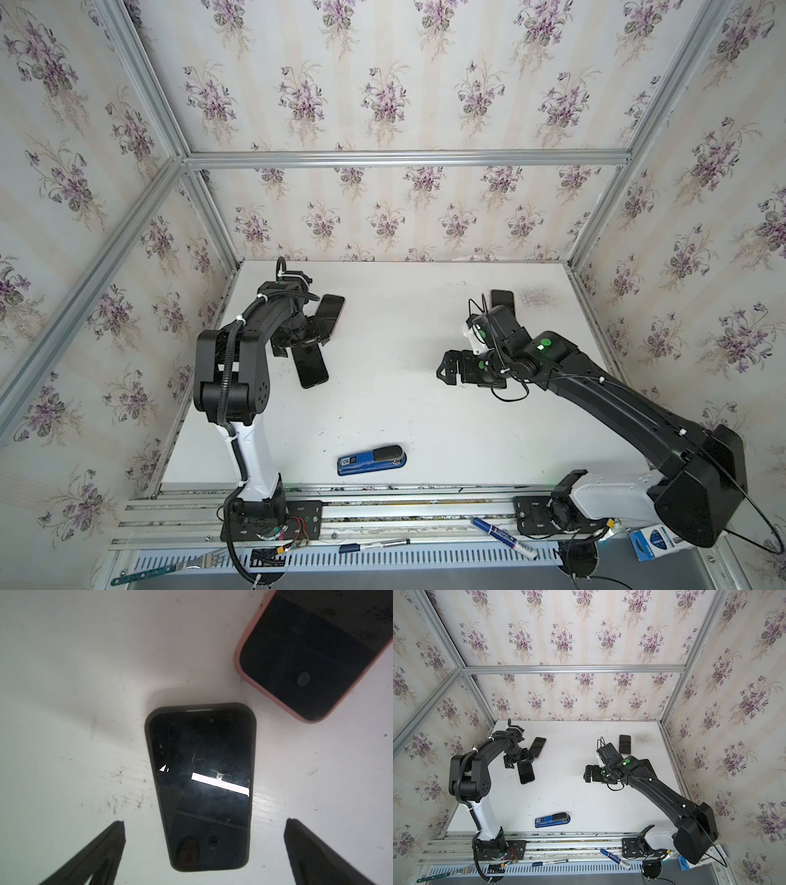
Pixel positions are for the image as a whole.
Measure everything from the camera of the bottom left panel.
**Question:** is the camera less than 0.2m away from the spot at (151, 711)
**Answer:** yep

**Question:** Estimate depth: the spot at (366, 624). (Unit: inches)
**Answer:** 3.4in

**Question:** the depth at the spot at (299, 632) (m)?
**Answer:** 0.089m

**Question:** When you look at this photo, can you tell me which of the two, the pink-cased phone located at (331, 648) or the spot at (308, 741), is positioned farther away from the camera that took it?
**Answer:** the spot at (308, 741)

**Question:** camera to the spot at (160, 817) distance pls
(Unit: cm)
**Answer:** 15.3cm

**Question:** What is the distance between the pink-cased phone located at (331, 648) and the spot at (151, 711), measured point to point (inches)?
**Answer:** 4.6in

